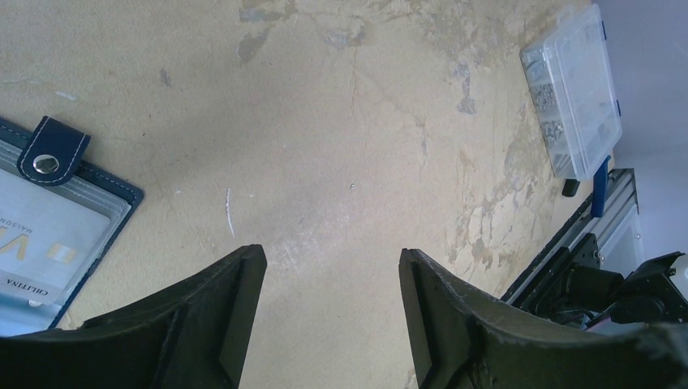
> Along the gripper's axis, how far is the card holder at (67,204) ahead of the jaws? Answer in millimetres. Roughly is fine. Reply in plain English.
Approximately 41 mm.
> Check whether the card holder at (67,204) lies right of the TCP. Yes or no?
no
